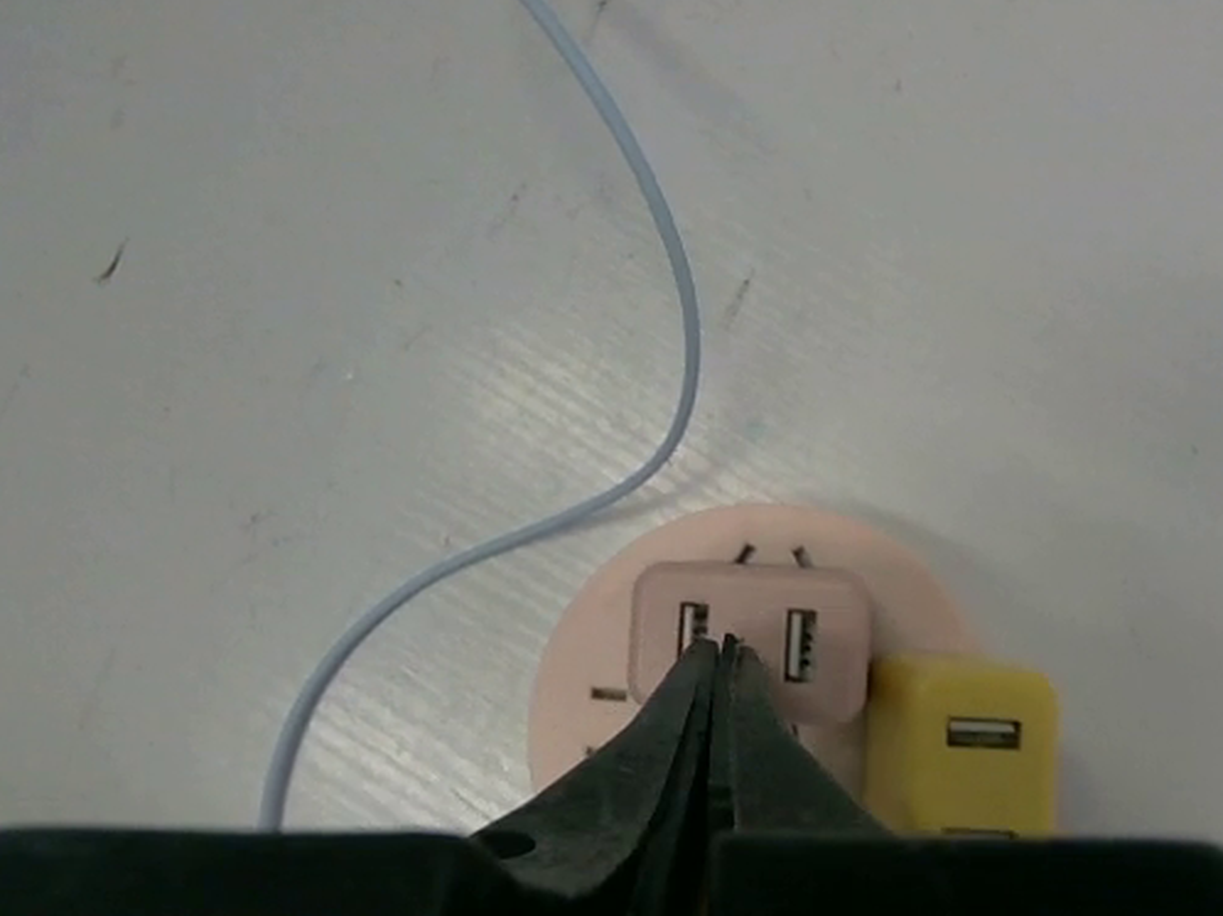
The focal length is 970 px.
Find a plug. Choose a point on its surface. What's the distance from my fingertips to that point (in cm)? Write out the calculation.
Where the fingertips would meet: pixel (718, 669), depth ≈ 14.9 cm
Plug: pixel (801, 617), depth ≈ 16.0 cm
Forward = object depth - fingertip depth = 16.0 - 14.9 = 1.1 cm
Right of the fingertips ≈ 1.3 cm
Down from the fingertips ≈ -0.7 cm
Distance = √(forward² + right² + down²) = √(1.1² + 1.3² + (-0.7)²) = 1.8 cm
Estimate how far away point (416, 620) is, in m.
0.24
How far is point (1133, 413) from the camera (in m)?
0.24
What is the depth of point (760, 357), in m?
0.24
